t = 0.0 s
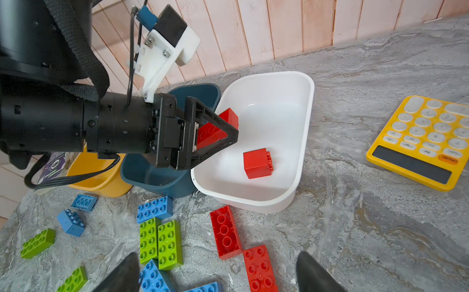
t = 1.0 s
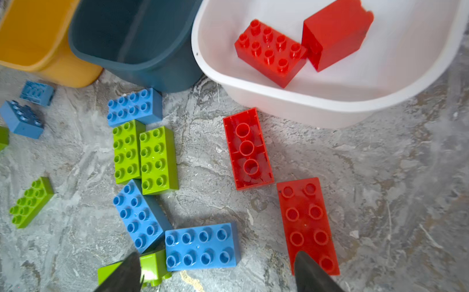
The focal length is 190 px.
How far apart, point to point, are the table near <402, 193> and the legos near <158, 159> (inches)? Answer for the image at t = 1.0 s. 8.0
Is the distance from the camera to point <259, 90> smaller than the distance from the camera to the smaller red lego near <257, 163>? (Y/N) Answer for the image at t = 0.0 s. N
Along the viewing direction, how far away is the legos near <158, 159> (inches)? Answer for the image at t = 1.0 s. 7.3
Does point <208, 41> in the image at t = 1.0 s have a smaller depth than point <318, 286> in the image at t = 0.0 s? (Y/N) N
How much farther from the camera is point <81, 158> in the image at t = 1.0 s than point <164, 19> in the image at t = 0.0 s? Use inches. 2.3
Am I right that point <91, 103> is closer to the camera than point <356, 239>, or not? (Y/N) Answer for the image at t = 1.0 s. N
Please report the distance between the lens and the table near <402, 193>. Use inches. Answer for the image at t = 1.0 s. 6.1
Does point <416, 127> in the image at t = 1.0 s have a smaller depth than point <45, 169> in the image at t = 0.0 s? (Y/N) Y
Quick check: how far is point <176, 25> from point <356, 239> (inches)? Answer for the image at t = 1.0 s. 11.4
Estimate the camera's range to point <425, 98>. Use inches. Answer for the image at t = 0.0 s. 12.7
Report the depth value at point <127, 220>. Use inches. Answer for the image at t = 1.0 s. 7.2
